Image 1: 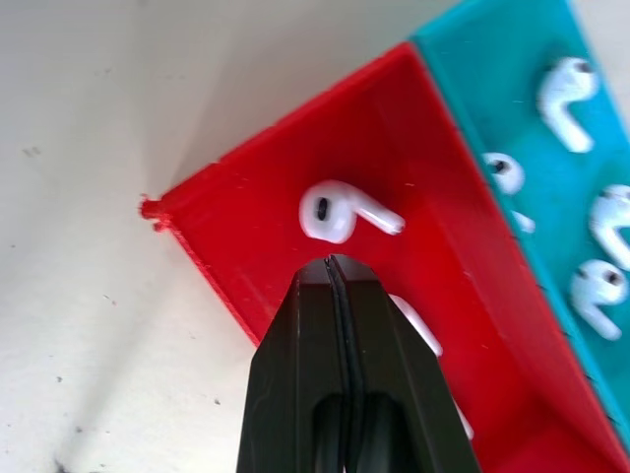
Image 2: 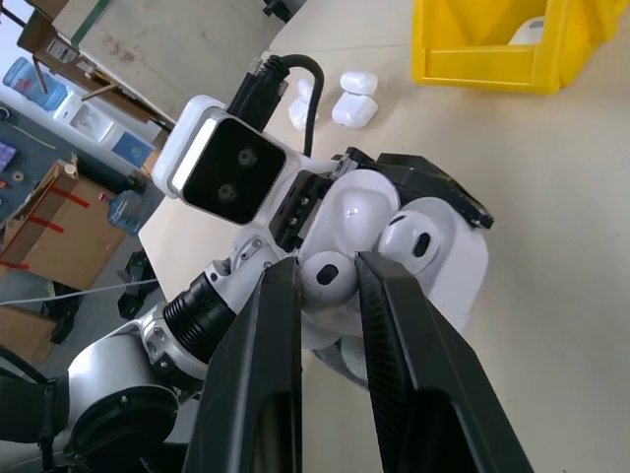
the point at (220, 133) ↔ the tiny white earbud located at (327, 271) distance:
8.6 centimetres
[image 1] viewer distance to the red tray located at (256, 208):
12.1 centimetres
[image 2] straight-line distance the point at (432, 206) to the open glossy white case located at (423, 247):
1.8 centimetres
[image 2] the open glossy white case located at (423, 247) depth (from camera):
11.3 centimetres
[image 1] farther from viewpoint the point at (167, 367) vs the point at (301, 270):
the point at (167, 367)
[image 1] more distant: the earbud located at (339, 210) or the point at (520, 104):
the point at (520, 104)
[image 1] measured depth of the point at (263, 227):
12.3 centimetres
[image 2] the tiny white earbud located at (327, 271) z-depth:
10.0 centimetres
